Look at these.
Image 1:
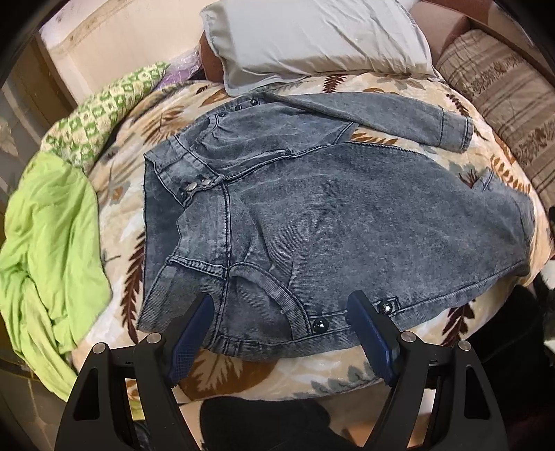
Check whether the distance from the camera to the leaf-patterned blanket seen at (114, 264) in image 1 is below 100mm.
Nope.

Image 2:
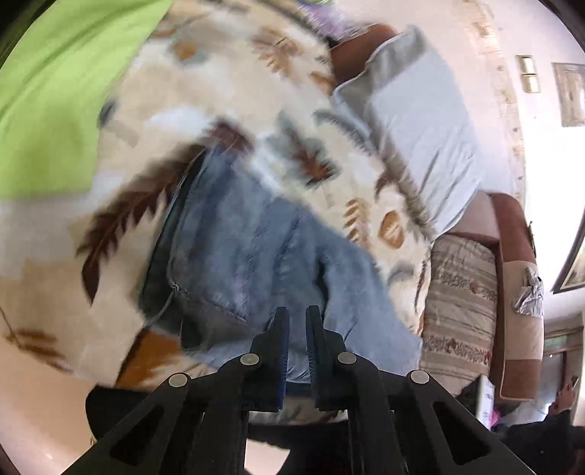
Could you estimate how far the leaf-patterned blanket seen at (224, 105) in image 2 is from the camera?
Approximately 230mm.

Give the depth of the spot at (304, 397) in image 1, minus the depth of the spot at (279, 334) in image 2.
91mm.

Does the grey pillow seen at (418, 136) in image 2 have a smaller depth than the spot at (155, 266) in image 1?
Nope.

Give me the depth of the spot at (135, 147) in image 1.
Approximately 422mm.

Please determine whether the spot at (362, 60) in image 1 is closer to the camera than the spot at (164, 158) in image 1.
Nope.

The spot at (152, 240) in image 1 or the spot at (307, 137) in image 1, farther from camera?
The spot at (307, 137) in image 1.

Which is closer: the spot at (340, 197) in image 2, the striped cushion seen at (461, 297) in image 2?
The spot at (340, 197) in image 2.

